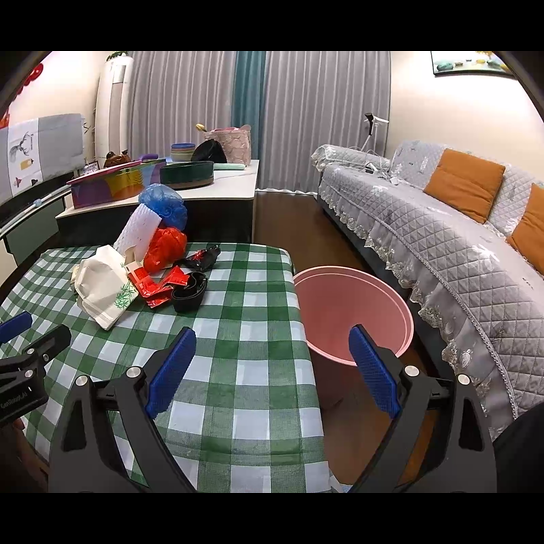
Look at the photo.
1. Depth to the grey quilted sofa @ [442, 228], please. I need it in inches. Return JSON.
{"answer_in": 17.2}
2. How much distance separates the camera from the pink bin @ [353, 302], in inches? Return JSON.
{"answer_in": 17.9}
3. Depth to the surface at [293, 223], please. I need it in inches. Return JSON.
{"answer_in": 57.0}
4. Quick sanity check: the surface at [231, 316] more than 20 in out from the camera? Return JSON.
{"answer": false}
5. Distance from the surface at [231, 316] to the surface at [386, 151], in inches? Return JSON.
{"answer_in": 98.2}
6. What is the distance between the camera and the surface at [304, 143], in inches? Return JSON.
{"answer_in": 74.6}
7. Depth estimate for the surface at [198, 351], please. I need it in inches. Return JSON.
{"answer_in": 8.4}
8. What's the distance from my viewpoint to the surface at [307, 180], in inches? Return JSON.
{"answer_in": 84.4}
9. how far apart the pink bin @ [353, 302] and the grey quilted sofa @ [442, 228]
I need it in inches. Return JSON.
{"answer_in": 14.1}
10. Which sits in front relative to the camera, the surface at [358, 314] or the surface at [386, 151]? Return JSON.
{"answer": "surface at [358, 314]"}
